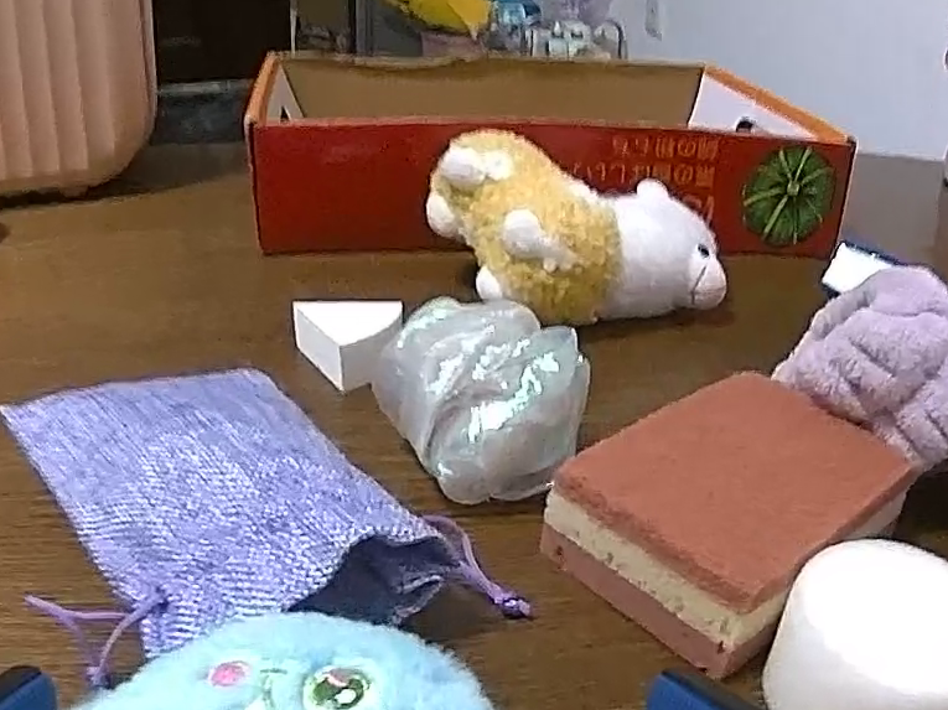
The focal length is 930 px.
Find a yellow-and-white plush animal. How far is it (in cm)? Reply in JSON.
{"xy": [561, 248], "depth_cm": 35.2}
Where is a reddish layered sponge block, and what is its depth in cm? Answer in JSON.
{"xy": [693, 517], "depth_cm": 22.6}
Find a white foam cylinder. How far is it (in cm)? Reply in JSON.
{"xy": [892, 639], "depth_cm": 18.3}
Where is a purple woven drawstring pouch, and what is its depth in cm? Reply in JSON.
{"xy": [205, 495], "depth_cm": 23.2}
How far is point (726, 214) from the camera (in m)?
0.46
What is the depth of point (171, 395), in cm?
28.2
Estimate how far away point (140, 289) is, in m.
0.43
